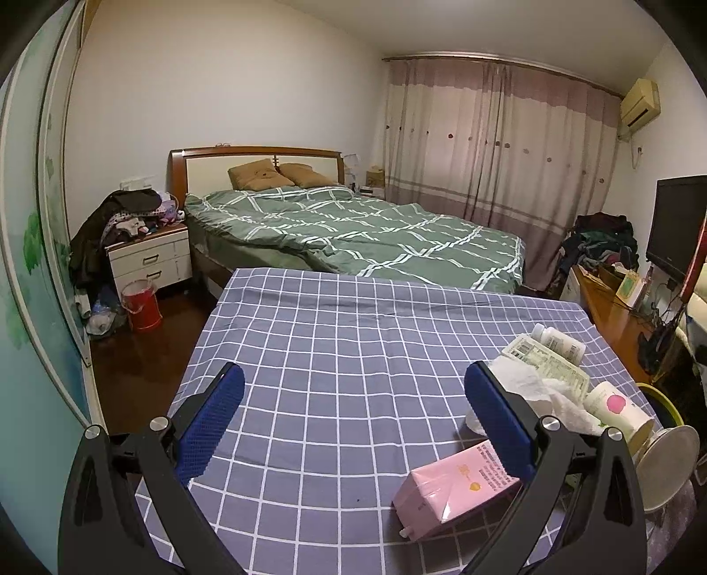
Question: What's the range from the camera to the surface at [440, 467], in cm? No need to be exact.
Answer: around 12 centimeters

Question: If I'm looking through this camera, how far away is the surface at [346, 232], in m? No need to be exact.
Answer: around 1.33 meters

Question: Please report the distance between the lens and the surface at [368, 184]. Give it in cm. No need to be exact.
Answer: around 342 centimeters

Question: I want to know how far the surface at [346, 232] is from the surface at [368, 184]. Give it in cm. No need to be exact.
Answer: around 239 centimeters

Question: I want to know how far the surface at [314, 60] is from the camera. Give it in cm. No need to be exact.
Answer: around 204 centimeters

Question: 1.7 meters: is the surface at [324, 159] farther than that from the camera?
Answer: yes

